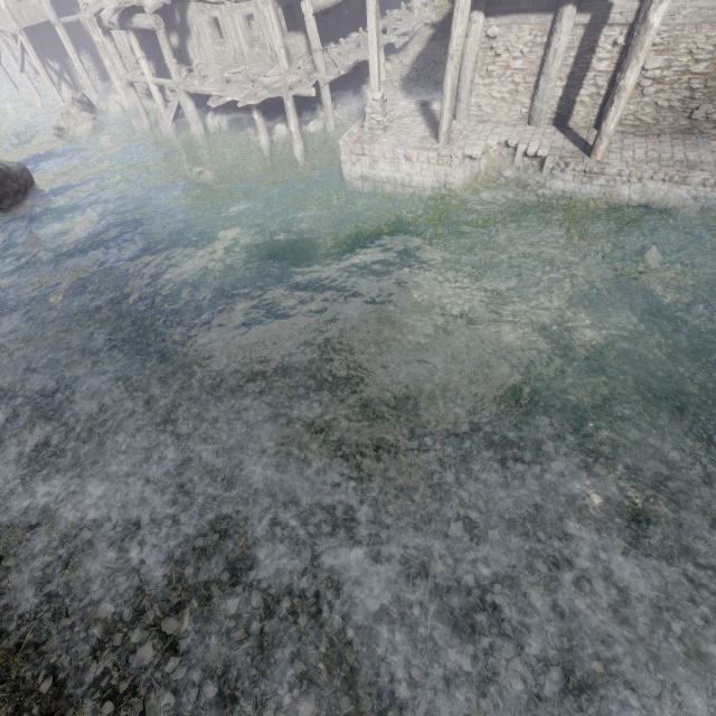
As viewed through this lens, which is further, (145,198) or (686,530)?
(145,198)

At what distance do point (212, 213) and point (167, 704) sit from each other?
47.7 ft

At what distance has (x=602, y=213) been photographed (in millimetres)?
11000

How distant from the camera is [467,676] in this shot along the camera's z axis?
4.75 metres

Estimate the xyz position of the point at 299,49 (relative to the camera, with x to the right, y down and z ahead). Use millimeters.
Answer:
(-2692, -14125, 16406)

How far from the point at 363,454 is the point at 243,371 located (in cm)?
375

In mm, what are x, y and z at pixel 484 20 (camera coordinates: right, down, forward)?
(3954, -10504, 11148)

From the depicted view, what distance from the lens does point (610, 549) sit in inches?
221

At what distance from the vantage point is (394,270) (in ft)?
35.3

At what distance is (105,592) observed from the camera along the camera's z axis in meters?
5.61

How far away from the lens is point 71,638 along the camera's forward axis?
17.1 feet

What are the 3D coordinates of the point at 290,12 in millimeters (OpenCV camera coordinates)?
(-2972, -15154, 15719)

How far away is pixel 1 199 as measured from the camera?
1463 cm

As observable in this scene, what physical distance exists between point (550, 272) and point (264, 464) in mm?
8843

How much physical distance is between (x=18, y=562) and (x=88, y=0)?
2821cm

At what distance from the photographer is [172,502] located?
671 centimetres

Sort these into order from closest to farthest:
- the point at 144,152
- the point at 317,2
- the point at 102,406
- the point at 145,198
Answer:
the point at 102,406
the point at 317,2
the point at 145,198
the point at 144,152

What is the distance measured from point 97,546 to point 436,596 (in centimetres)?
575

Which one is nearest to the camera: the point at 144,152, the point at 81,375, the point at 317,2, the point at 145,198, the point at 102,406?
the point at 102,406

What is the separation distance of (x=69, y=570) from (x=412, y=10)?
28627 mm

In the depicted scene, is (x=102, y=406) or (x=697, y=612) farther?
(x=102, y=406)

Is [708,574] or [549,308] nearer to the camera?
[708,574]

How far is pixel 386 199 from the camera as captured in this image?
13.2 metres
